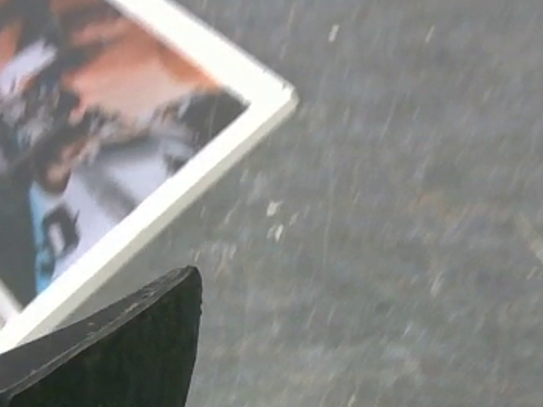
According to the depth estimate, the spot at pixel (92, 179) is 658 mm from the camera.
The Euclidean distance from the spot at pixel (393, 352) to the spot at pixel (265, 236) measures 153 mm.
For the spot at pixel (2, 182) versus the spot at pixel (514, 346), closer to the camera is the spot at pixel (514, 346).
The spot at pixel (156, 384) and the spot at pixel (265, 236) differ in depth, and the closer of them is the spot at pixel (156, 384).
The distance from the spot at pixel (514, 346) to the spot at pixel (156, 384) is 401 mm.
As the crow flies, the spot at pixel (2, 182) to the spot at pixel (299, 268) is 317 mm.
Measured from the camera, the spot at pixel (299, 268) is 551 mm away.
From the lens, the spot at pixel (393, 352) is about 493 mm away.
